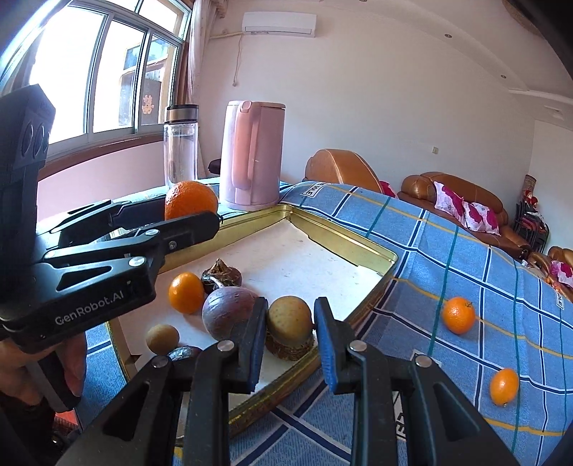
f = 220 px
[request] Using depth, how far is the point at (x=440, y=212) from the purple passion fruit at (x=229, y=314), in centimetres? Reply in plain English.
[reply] I get 230.8 cm.
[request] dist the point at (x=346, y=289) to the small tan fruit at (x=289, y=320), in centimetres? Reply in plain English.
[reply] Looks like 16.4 cm.
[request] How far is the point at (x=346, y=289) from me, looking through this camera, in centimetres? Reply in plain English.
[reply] I'd say 25.0 cm.
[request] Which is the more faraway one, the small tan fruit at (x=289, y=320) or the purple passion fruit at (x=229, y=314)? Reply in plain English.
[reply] Looks like the purple passion fruit.
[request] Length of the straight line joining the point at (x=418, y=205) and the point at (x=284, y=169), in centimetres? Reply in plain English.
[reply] Just about 154.3 cm.
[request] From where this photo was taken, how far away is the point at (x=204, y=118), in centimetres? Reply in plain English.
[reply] It's about 211.5 cm away.
